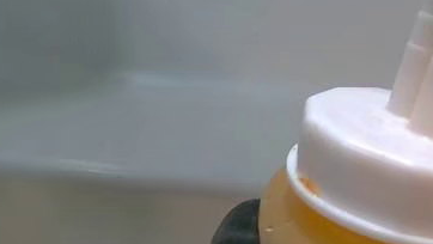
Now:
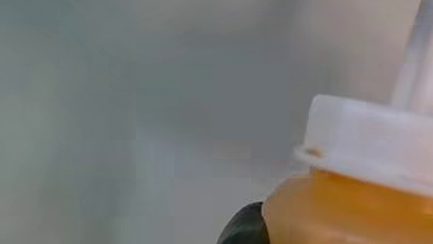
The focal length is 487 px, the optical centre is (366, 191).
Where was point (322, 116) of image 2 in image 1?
moved
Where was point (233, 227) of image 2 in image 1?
on the gripper
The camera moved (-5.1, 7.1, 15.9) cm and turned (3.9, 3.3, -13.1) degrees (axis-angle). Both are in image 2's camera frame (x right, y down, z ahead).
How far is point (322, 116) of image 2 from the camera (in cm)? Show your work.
Same point in image 1: it moved, so can't triangulate
Depth by eye ≈ 7.1 cm
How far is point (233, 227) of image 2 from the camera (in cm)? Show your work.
Same point in image 1: it moves with the camera, so can't triangulate
Depth by eye ≈ 7.7 cm
